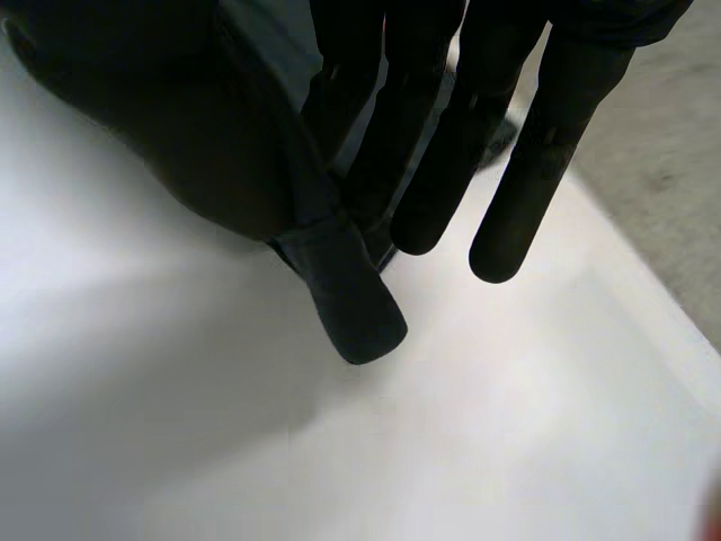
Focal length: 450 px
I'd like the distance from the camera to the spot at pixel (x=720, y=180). approximately 0.487 meters
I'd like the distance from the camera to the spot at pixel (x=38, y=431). approximately 0.136 meters
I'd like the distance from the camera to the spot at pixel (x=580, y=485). approximately 0.249 meters
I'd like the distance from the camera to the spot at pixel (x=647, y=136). approximately 0.523 meters
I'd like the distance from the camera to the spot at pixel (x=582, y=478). approximately 0.254 meters
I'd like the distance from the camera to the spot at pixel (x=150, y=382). approximately 0.157 meters
